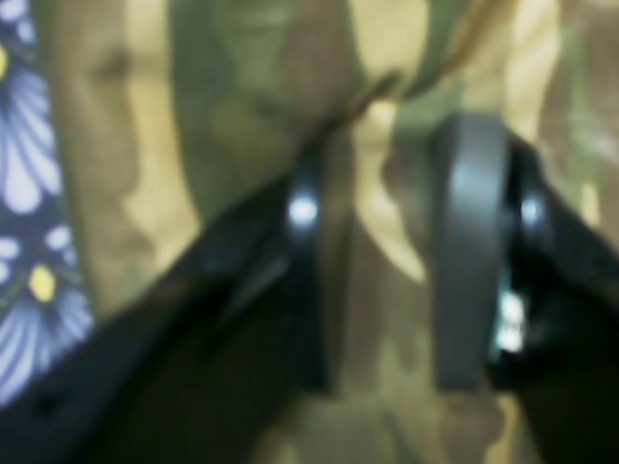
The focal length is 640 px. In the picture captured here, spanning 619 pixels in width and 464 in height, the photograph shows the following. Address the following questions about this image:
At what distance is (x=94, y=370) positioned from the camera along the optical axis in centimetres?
7.0

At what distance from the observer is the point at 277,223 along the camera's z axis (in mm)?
91

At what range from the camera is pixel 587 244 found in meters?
0.082

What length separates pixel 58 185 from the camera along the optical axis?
4.28 inches

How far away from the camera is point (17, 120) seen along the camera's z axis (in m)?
0.107

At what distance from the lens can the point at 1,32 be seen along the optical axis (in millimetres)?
104
